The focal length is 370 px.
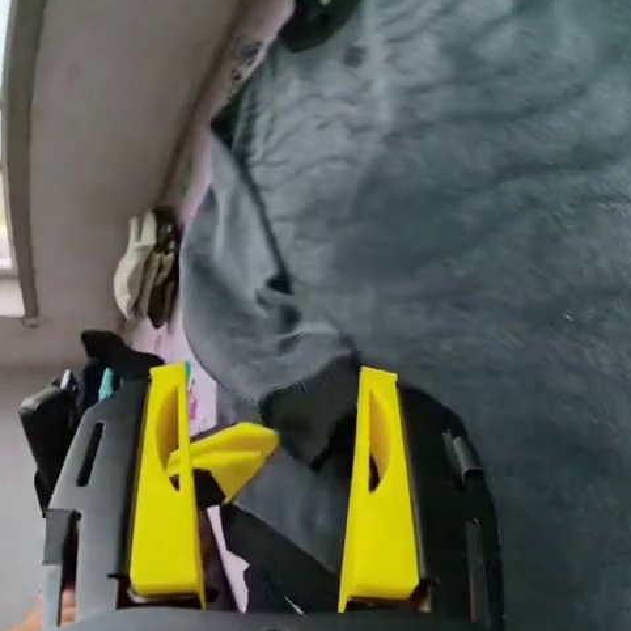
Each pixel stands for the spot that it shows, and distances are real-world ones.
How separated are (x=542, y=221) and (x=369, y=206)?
0.498 ft

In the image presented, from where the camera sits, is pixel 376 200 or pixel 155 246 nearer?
pixel 376 200

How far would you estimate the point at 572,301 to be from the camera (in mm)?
183

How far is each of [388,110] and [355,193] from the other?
7.9 cm

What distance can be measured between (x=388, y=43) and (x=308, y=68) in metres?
0.137

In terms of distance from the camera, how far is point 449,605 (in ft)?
0.170

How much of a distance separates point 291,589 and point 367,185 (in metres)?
0.423

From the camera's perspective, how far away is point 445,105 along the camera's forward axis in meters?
0.252

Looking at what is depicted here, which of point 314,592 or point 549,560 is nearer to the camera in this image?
point 549,560

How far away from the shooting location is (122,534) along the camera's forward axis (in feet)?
0.187

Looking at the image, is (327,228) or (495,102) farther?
(327,228)

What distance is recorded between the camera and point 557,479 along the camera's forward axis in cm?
17.3

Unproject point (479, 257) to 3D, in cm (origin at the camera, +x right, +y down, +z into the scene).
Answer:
(11.1, -4.1, 23.7)

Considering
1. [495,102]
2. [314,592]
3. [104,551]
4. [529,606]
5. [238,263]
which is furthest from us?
[238,263]

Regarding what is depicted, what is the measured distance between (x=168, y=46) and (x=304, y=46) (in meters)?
0.484

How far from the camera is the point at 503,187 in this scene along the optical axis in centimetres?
22.5

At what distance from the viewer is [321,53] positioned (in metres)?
0.378

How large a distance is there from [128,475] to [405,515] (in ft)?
0.199

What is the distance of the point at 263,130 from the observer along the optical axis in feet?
1.519

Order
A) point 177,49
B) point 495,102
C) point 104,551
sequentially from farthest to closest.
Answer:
point 177,49, point 495,102, point 104,551

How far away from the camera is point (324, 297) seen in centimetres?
35.4

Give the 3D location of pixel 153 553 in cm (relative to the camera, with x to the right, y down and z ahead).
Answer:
(-3.0, 4.4, 5.5)

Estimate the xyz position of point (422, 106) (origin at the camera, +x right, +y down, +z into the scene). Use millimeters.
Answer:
(87, -167, 267)
